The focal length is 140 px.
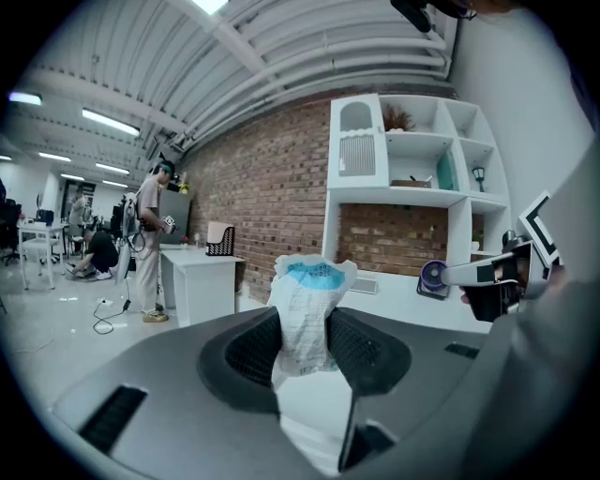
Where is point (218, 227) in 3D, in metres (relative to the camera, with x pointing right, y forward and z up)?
(-0.810, 1.260, 0.102)

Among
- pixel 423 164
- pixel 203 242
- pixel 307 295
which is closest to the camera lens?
pixel 307 295

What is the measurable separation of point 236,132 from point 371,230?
2064mm

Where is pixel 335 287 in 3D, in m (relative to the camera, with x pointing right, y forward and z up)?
(0.022, 0.092, -0.034)

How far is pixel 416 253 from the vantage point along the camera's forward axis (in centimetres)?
75.1

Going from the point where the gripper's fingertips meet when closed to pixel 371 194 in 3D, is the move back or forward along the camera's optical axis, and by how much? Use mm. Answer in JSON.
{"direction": "forward", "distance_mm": 574}

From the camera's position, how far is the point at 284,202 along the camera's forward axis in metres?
1.167

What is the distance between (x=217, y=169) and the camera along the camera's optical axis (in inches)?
64.90

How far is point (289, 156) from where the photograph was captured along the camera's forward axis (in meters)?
1.184

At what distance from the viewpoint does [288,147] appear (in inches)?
47.07

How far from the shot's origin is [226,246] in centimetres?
132.1

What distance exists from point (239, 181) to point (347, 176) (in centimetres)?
124.6

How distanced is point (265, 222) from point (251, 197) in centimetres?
33.4

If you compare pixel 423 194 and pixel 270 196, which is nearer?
pixel 423 194

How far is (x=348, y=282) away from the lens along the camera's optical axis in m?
0.097

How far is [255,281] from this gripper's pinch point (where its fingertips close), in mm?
1272

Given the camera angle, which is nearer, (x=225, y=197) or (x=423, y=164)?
(x=423, y=164)

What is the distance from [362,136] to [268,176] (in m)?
0.904

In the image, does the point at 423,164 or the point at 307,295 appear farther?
the point at 423,164

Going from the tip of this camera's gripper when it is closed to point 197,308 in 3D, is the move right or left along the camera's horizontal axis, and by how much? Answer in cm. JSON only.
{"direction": "left", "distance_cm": 81.6}

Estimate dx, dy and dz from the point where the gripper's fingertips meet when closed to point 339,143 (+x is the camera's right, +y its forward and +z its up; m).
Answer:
(0.196, 0.562, 0.564)

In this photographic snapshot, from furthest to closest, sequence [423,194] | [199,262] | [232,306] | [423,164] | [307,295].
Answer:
[232,306]
[199,262]
[423,164]
[423,194]
[307,295]

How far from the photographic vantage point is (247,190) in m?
1.366

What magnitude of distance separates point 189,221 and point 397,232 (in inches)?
103.45

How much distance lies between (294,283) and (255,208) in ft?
4.341

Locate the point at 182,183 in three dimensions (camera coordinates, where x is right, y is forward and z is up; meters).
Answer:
(-2.217, 2.063, 1.012)

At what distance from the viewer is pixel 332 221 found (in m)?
0.764
